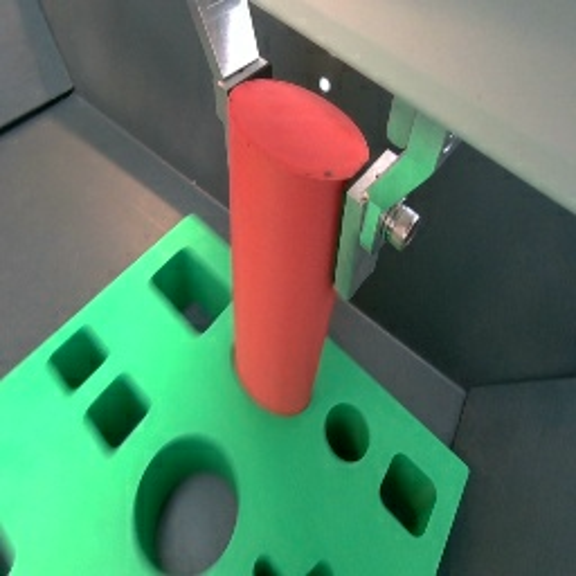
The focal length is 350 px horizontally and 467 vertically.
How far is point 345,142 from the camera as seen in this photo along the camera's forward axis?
126 millimetres

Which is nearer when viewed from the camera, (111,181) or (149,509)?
(149,509)

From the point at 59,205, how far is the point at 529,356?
410 mm

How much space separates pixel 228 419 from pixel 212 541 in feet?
0.20

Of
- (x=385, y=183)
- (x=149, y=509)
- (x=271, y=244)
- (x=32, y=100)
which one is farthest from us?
(x=32, y=100)

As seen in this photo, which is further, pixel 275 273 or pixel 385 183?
pixel 275 273

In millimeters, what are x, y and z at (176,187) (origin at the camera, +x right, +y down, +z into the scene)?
(-108, -78, 361)

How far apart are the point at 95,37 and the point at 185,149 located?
5.54 inches

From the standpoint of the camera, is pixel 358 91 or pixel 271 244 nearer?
pixel 271 244

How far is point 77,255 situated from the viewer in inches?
12.27

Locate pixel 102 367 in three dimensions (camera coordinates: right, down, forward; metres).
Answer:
(-0.107, 0.036, 0.208)

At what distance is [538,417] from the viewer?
0.732ft

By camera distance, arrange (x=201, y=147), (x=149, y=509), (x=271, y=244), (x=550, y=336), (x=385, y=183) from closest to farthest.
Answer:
1. (x=385, y=183)
2. (x=271, y=244)
3. (x=149, y=509)
4. (x=550, y=336)
5. (x=201, y=147)

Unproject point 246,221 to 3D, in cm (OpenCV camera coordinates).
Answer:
(-1.3, -1.9, 13.5)

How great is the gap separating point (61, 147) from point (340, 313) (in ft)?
1.07

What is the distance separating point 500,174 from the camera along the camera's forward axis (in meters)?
0.22

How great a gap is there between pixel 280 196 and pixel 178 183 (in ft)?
0.90

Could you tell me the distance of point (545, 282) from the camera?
0.724 feet

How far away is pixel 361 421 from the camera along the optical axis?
0.708 ft

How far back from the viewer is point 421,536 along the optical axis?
0.18 metres

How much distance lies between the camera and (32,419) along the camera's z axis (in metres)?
0.19

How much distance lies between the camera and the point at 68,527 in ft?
0.56

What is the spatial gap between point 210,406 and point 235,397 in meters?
0.01
